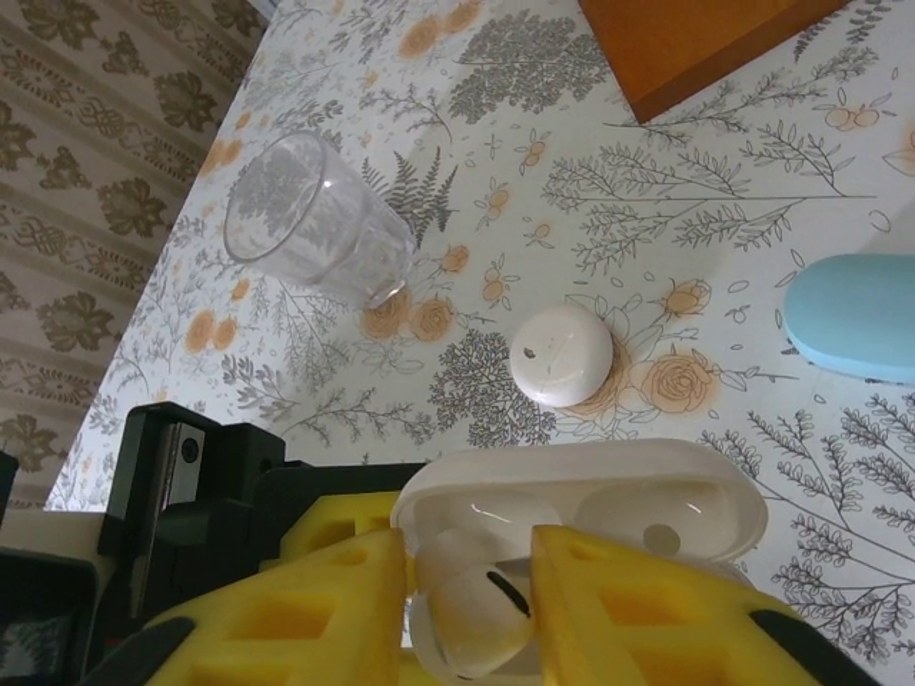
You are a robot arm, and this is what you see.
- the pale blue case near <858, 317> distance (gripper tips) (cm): 16.8
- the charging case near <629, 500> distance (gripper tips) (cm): 2.8
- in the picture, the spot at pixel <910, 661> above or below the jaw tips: below
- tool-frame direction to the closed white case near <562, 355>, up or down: down
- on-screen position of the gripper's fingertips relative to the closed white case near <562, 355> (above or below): below
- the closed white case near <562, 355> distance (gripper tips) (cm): 16.7
